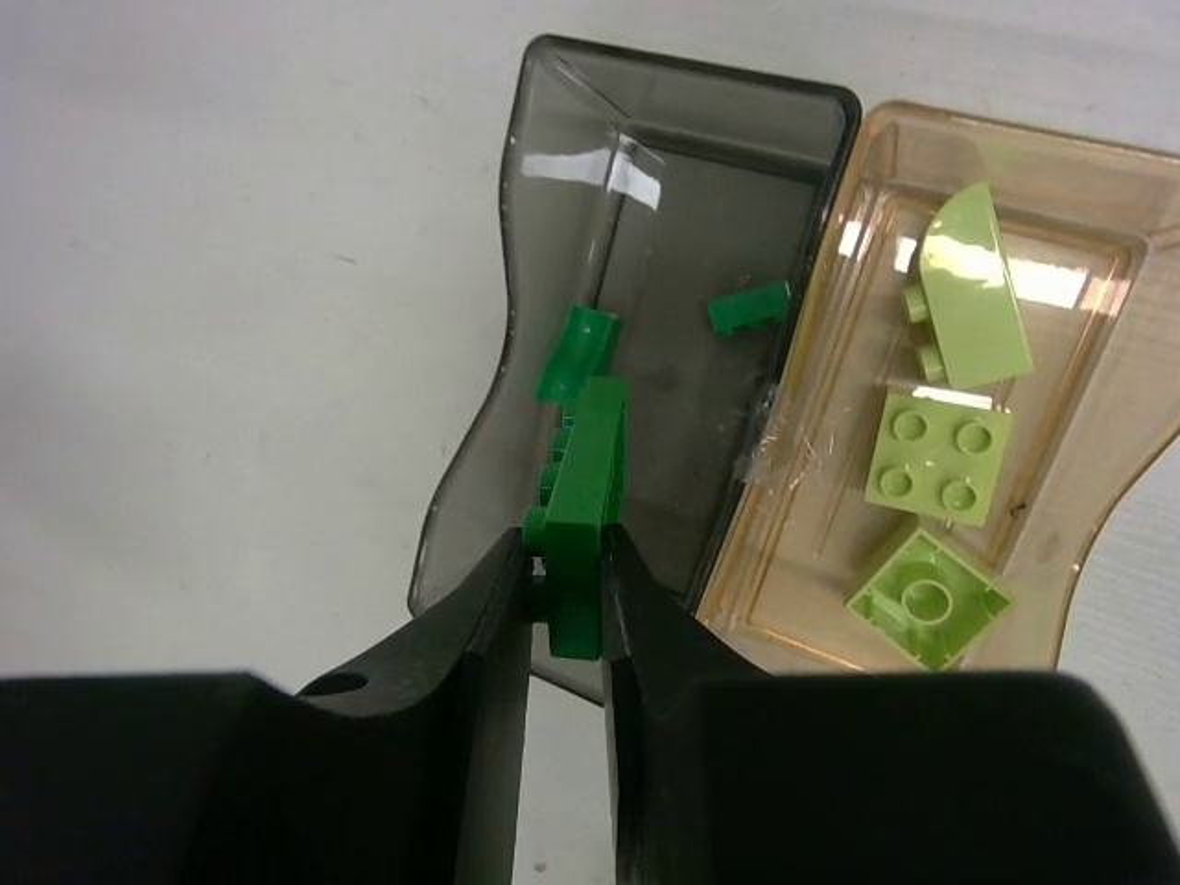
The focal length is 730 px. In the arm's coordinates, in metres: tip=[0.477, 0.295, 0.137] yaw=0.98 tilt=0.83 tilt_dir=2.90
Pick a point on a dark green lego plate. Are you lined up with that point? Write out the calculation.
Dark green lego plate: at (585, 507)
Where the gripper would land, going straight down: (685, 475)
Error right in the picture ≈ 0.010 m, after correcting for the viewing angle (in raw pixels, the point is left of the landing spot)
Error up in the picture ≈ 0.010 m, after correcting for the viewing angle (in raw pixels, the point is below the landing spot)
Picture right, in the arm's axes = (cos(yaw), sin(yaw)) = (cos(0.98), sin(0.98)) = (0.557, 0.830)
Picture up, in the arm's axes = (-sin(yaw), cos(yaw)) = (-0.830, 0.557)
Move = error right × picture right + error up × picture up = 0.010 × (0.557, 0.830) + 0.010 × (-0.830, 0.557) = (-0.003, 0.014) m
Goal = tip + move = (0.477, 0.295) + (-0.003, 0.014) = (0.474, 0.309) m
Distance to move = √((-0.003)² + 0.014²) = 0.014 m
Lined up (within 0.02 m)? 0.014 < 0.02, so yes
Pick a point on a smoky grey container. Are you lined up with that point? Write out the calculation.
Smoky grey container: at (637, 240)
Where the gripper would land, going straight down: (685, 475)
Error right in the picture ≈ -0.015 m
Error up in the picture ≈ 0.077 m
Picture right, in the arm's axes = (cos(yaw), sin(yaw)) = (cos(0.98), sin(0.98)) = (0.557, 0.830)
Picture up, in the arm's axes = (-sin(yaw), cos(yaw)) = (-0.830, 0.557)
Move = error right × picture right + error up × picture up = -0.015 × (0.557, 0.830) + 0.077 × (-0.830, 0.557) = (-0.072, 0.030) m
Goal = tip + move = (0.477, 0.295) + (-0.072, 0.030) = (0.405, 0.325) m
Distance to move = √((-0.072)² + 0.030²) = 0.078 m
Lined up (within 0.02 m)? 0.078 ≥ 0.02, so no
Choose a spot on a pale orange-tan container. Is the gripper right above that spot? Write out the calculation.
Pale orange-tan container: at (1088, 369)
Where the gripper would land, going straight down: (685, 475)
Error right in the picture ≈ 0.113 m
Error up in the picture ≈ 0.034 m
Picture right, in the arm's axes = (cos(yaw), sin(yaw)) = (cos(0.98), sin(0.98)) = (0.557, 0.830)
Picture up, in the arm's axes = (-sin(yaw), cos(yaw)) = (-0.830, 0.557)
Move = error right × picture right + error up × picture up = 0.113 × (0.557, 0.830) + 0.034 × (-0.830, 0.557) = (0.035, 0.113) m
Goal = tip + move = (0.477, 0.295) + (0.035, 0.113) = (0.512, 0.408) m
Distance to move = √(0.035² + 0.113²) = 0.118 m
Lined up (within 0.02 m)? 0.118 ≥ 0.02, so no
